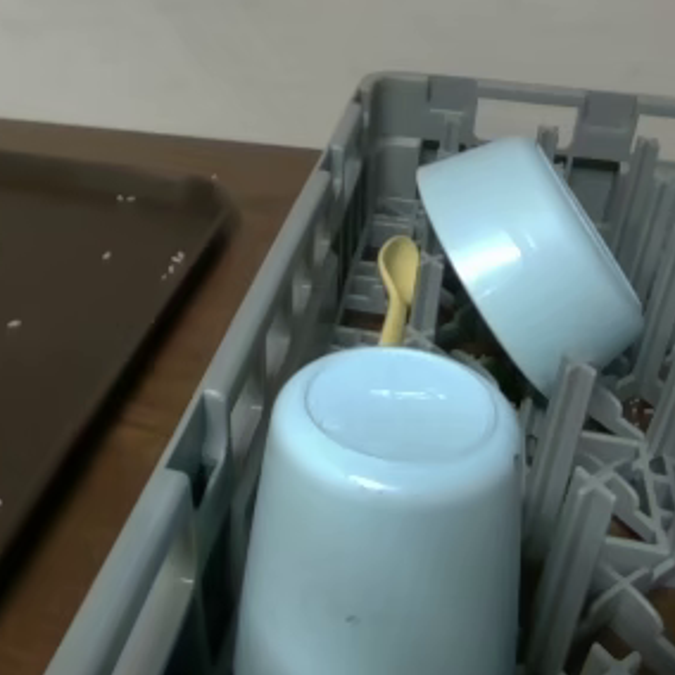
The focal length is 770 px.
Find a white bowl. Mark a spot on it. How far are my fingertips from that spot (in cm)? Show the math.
Where the fingertips would meet: pixel (297, 536), depth ≈ 9.5 cm
White bowl: pixel (531, 257), depth ≈ 28.5 cm
Ahead = object depth − fingertip depth = 28.5 − 9.5 = 19.0 cm
Right of the fingertips ≈ 8.6 cm
Down from the fingertips ≈ -3.3 cm
Distance = √(ahead² + right² + down²) = √(19.0² + 8.6² + (-3.3)²) = 21.1 cm
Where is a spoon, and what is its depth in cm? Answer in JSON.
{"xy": [398, 253], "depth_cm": 41.8}
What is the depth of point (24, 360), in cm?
38.3
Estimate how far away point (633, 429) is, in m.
0.33
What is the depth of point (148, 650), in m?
0.18
